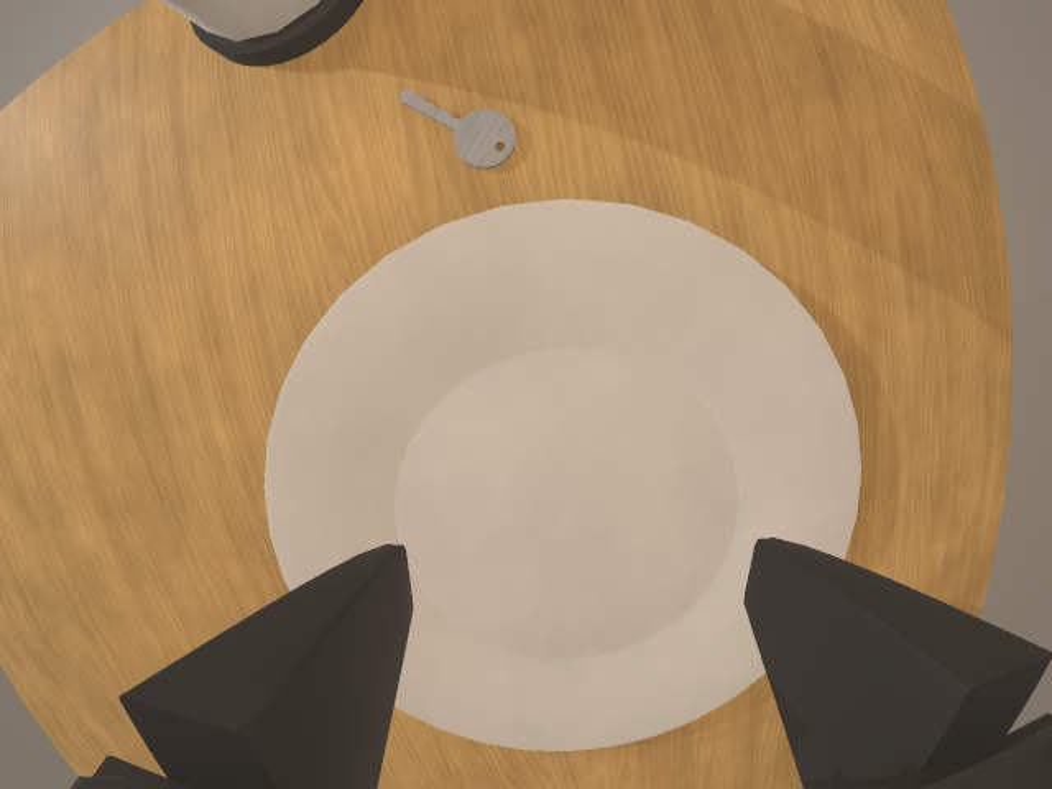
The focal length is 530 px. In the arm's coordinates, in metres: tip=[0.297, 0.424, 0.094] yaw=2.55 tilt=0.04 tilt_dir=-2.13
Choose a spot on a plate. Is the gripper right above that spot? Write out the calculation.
Plate: pixel (564, 464)
Going straight down, the gripper lands at: (561, 431)
Gap right in the picture ≈ 0.001 m
Gap up in the picture ≈ -0.015 m
Picture right, in the arm's axes = (cos(yaw), sin(yaw)) = (cos(2.55), sin(2.55)) = (-0.830, 0.558)
Picture up, in the arm's axes = (-sin(yaw), cos(yaw)) = (-0.558, -0.830)
Move = gap right × picture right + gap up × picture up = 0.001 × (-0.830, 0.558) + (-0.015) × (-0.558, -0.830) = (0.008, 0.013) m
New position = tip + move = (0.297, 0.424) + (0.008, 0.013) = (0.305, 0.437) m
Distance to move = √(0.008² + 0.013²) = 0.015 m
Lined up (within 0.02 m)? 0.015 < 0.02, so yes
